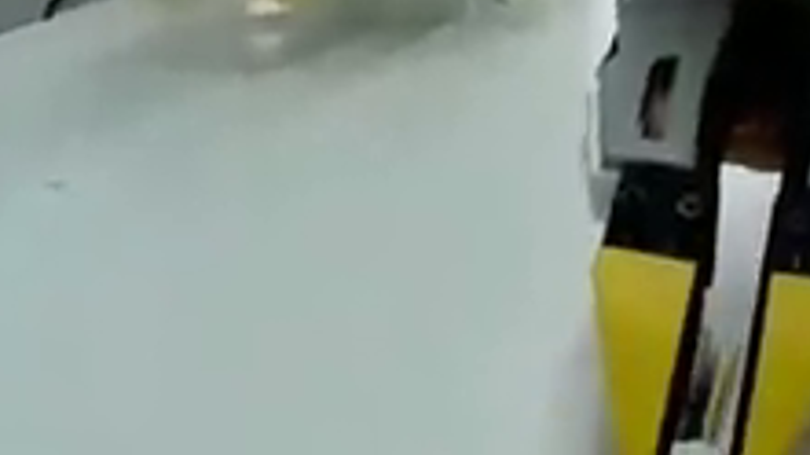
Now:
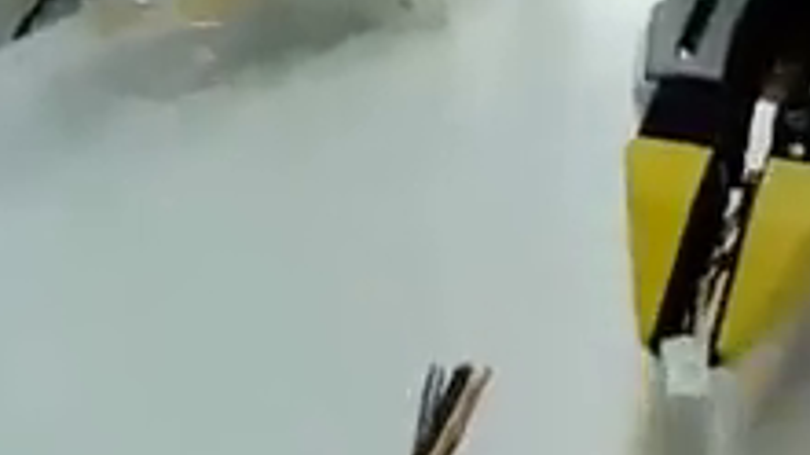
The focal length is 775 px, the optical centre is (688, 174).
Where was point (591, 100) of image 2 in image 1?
hidden
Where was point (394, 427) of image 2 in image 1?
hidden
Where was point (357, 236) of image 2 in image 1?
[507, 228]
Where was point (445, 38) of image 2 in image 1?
[537, 36]
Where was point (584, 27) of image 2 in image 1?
hidden
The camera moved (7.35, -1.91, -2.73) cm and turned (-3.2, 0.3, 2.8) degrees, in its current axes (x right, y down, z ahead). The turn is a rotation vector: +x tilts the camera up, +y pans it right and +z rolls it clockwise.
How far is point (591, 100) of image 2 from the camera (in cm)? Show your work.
In image 1: hidden, so can't triangulate
Estimated depth ≈ 45.2 cm
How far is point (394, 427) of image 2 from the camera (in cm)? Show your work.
In image 1: hidden, so can't triangulate
Estimated depth ≈ 21.1 cm
